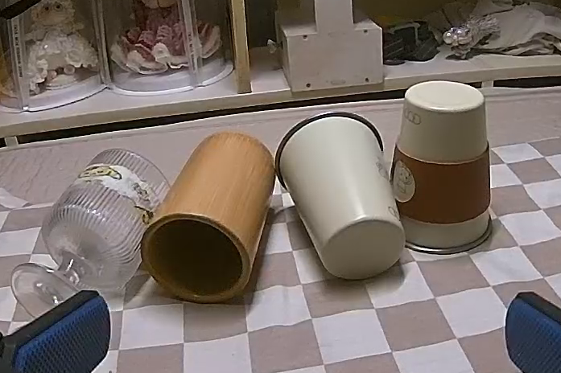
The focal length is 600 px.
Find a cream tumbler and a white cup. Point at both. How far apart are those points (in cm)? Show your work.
Cream tumbler: pixel (440, 181), depth ≈ 40.4 cm
White cup: pixel (333, 174), depth ≈ 40.8 cm
Offset in the image plane ≈ 7.3 cm
Depth offset = 40.8 - 40.4 = 0.4 cm
Distance = √(offset in the image plane² + depth offset²) = √(7.3² + 0.4²) = 7.3 cm
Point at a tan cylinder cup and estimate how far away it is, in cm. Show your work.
Position in the image: (230, 166)
Edges: (163, 203), (263, 229)
Size in pixels = √((263 - 163)² + (229 - 203)²) = 103 px
Actual size ≈ 6.7 cm
Distance from the camera = focal length × actual size / size in pixels = 600 × 6.7 / 103 = 39.0 cm
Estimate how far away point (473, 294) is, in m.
0.38
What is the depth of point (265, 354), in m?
0.34
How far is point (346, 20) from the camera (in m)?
0.79
